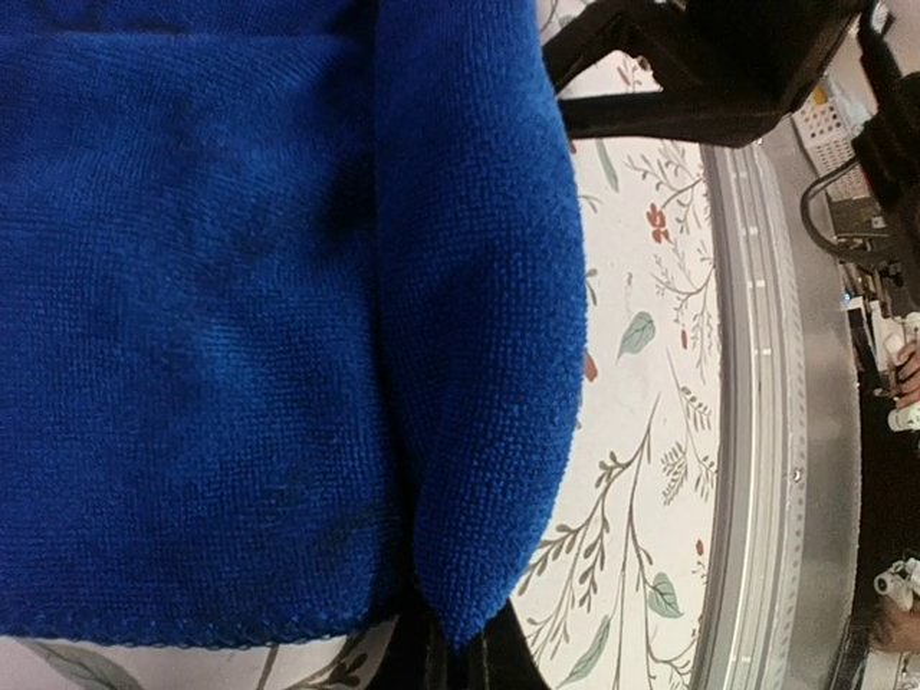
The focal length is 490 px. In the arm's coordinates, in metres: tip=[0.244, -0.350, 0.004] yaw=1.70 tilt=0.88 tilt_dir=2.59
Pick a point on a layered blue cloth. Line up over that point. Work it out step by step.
Layered blue cloth: pixel (292, 262)
Spot straight below the gripper: (457, 585)
Offset right in the image ≈ -0.037 m
Offset up in the image ≈ 0.061 m
Image right, in the arm's axes = (cos(yaw), sin(yaw)) = (cos(1.70), sin(1.70)) = (-0.129, 0.992)
Image up, in the arm's axes = (-sin(yaw), cos(yaw)) = (-0.992, -0.129)
Move = offset right × image right + offset up × image up = -0.037 × (-0.129, 0.992) + 0.061 × (-0.992, -0.129) = (-0.056, -0.045) m
New position = tip + move = (0.244, -0.350) + (-0.056, -0.045) = (0.188, -0.395) m
Length of the move = √((-0.056)² + (-0.045)²) = 0.072 m
Lined up to begin with (within 0.02 m)? 0.072 ≥ 0.02, so no
